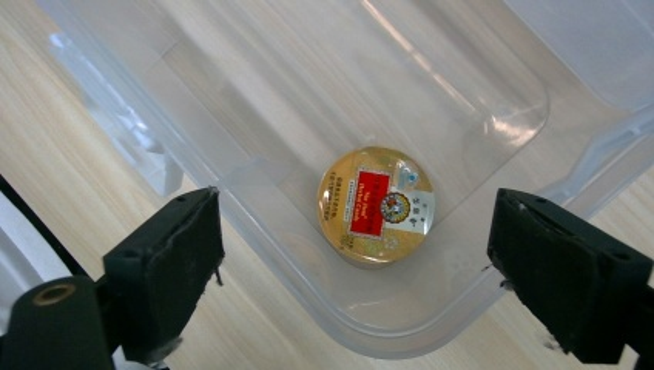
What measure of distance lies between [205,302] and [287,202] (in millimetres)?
89

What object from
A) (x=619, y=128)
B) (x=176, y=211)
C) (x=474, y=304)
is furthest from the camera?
(x=619, y=128)

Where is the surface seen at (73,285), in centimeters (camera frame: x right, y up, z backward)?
(-4.8, -1.9, -6.3)

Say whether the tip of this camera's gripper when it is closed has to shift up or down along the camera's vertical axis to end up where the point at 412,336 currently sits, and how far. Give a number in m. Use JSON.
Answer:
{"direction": "down", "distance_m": 0.051}

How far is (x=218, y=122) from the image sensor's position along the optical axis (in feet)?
0.746

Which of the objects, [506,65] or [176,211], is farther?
[506,65]

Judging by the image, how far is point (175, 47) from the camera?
0.229m

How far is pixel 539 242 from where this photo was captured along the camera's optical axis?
0.077 m

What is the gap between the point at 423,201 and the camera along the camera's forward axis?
7.65 inches

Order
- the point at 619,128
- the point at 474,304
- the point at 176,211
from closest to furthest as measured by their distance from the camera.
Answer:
the point at 176,211 → the point at 474,304 → the point at 619,128

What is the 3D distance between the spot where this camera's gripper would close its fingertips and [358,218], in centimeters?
8.5

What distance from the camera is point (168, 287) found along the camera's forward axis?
70 millimetres

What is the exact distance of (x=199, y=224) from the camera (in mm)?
83

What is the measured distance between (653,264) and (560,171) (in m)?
0.186

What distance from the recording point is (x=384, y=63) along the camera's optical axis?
0.731ft

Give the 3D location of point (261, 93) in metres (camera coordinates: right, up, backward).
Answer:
(-0.044, 0.062, -0.226)

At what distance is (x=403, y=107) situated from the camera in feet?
0.729

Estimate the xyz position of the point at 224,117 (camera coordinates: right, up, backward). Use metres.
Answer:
(-0.069, 0.045, -0.227)

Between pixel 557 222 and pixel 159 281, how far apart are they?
8.7cm

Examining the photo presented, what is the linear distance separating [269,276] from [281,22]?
0.172 m

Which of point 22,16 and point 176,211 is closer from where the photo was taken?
point 176,211

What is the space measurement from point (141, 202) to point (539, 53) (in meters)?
0.286

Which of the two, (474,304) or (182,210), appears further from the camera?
(474,304)

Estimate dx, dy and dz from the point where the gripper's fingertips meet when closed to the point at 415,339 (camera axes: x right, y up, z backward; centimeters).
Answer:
(2.5, -5.2, -1.4)

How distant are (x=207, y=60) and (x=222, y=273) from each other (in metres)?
0.145

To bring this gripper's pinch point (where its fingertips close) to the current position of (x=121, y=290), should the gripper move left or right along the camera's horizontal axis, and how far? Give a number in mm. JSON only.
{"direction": "left", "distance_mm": 48}

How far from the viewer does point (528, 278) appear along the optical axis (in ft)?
0.267
